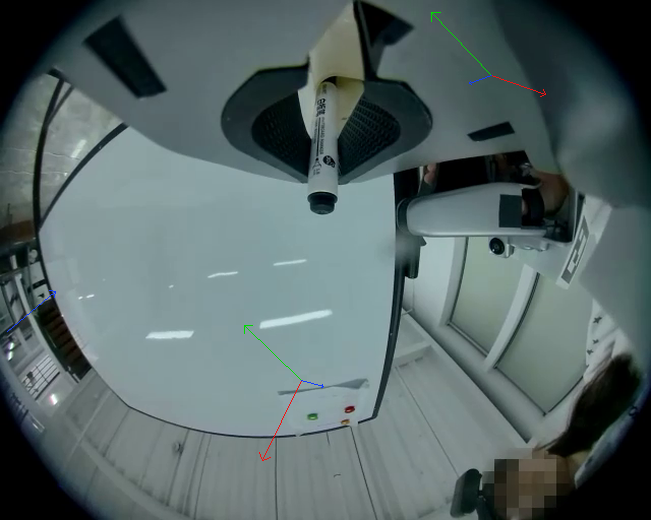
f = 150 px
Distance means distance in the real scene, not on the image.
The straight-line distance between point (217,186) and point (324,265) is sixteen centimetres.
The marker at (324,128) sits nine centimetres from the camera.
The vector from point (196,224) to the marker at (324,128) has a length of seventeen centimetres.
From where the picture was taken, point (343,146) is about nine centimetres away.
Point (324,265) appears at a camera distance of twenty centimetres.
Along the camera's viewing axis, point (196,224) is fifteen centimetres out.
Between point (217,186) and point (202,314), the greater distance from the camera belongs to point (202,314).
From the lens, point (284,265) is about nineteen centimetres away.
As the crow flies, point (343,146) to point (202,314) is twenty-six centimetres.
